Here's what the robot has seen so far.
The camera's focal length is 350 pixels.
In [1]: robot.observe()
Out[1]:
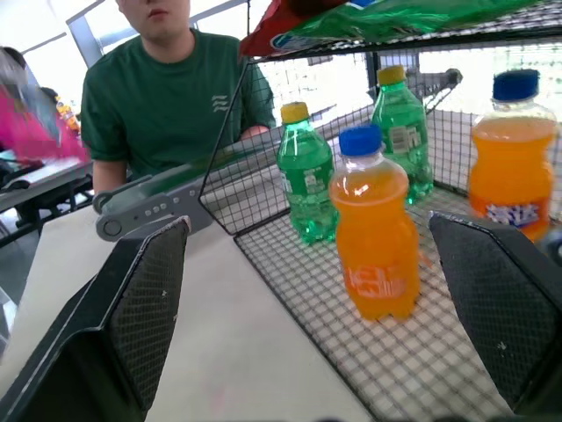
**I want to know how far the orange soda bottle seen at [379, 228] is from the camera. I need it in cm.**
25.7 cm, roughly.

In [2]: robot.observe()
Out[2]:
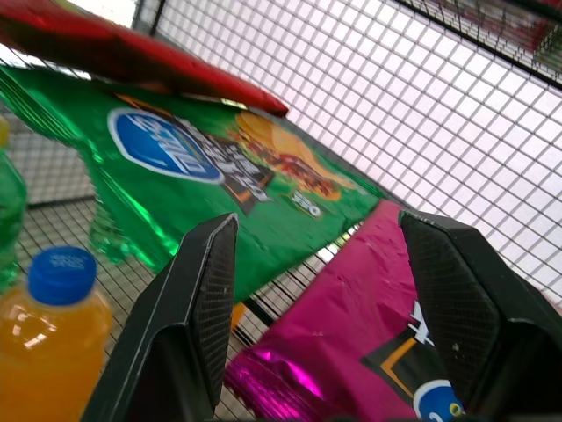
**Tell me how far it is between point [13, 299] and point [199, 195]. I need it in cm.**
Somewhere around 11.4 cm.

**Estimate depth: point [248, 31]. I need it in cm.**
Roughly 68.1 cm from the viewpoint.

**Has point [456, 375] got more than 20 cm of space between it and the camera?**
No.

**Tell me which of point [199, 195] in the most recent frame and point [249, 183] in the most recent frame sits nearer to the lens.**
That would be point [199, 195] in the most recent frame.

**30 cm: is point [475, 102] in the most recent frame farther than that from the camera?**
Yes.

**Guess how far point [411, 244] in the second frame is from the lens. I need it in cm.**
Roughly 9.8 cm from the viewpoint.

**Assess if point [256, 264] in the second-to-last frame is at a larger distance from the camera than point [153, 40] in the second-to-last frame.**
No.

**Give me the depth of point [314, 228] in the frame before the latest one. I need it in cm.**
The camera is 40.5 cm from point [314, 228] in the frame before the latest one.

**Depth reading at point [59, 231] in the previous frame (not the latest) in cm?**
Depth: 63.4 cm.

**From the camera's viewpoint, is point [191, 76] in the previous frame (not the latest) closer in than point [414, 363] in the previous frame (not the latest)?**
No.

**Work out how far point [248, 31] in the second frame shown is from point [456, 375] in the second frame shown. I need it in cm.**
72.9 cm

